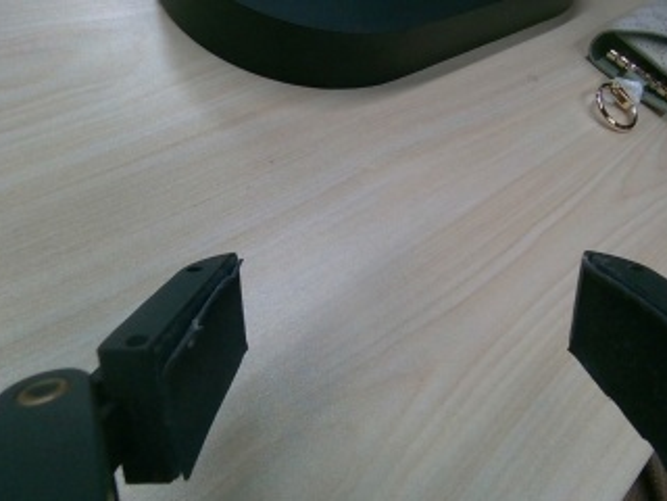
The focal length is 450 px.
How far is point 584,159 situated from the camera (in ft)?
0.709

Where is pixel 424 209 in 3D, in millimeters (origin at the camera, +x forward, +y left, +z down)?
(182, -37, -16)

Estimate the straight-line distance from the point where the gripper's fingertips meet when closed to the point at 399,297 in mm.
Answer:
49

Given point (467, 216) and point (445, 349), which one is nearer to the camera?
point (445, 349)

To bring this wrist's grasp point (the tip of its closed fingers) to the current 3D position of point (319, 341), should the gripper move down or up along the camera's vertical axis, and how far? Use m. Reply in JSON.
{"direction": "down", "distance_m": 0.022}

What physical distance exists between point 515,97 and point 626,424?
0.162 meters

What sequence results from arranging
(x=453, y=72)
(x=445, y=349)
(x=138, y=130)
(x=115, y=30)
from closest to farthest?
1. (x=445, y=349)
2. (x=138, y=130)
3. (x=115, y=30)
4. (x=453, y=72)

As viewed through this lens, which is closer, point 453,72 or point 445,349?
point 445,349

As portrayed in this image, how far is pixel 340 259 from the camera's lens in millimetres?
164

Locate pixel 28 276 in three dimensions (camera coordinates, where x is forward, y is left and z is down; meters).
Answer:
(0.141, 0.091, 0.008)

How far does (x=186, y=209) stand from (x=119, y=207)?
0.070 ft

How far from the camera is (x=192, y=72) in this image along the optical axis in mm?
194

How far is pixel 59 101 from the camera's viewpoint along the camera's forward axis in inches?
6.86

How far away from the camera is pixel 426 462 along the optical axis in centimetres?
13.4

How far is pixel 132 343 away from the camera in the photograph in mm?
68

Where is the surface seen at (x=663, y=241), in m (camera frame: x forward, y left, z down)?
(0.199, -0.154, -0.004)

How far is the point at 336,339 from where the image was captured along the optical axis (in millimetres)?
149

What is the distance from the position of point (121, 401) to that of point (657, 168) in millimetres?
263

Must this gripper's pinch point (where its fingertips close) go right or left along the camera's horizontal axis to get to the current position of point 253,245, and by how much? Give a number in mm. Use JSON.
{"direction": "left", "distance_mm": 45}

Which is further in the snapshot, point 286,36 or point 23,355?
point 286,36

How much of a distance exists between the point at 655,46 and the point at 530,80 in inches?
3.08

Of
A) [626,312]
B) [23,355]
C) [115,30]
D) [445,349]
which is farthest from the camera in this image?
[115,30]

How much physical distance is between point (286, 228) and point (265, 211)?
0.39 inches

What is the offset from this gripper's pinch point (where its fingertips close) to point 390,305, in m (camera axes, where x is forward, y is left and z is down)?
(0.046, -0.003, 0.012)

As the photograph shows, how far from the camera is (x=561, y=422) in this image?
0.485 feet

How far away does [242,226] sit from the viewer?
16.3 cm

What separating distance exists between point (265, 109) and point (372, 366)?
11.4 centimetres
